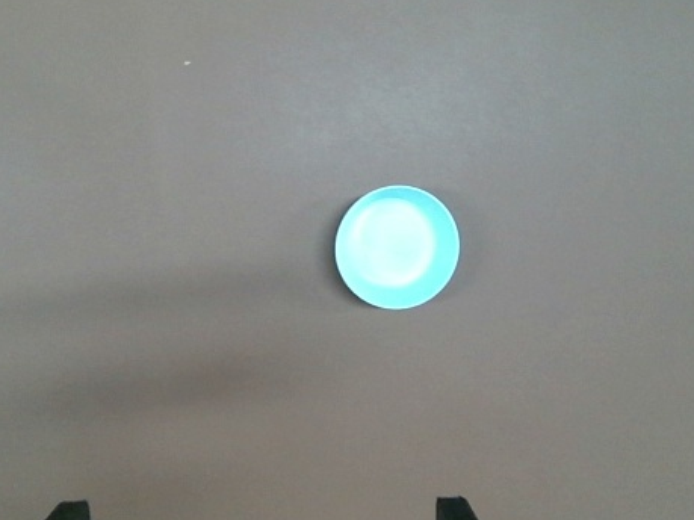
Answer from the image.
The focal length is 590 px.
- How long would a straight line from the light blue plastic bowl near 398,248 to the surface at 467,212 be?
- Somewhere around 81mm.
- Say the depth of the light blue plastic bowl near 398,248.
- 609mm, roughly.
- How far from the camera would you say the surface at 467,212 is?
- It's 616mm away.
- From where this photo was taken, how far away is the surface at 177,487?
- 627mm.
- Find the depth of the surface at 628,380.
- 650mm from the camera.
- How far does the camera sit from the surface at 619,225?
- Roughly 628mm.
- Please compute the straight-line distance between the surface at 177,487 and the surface at 619,225.
- roughly 551mm
- Range to the surface at 32,74?
- The depth is 561mm.
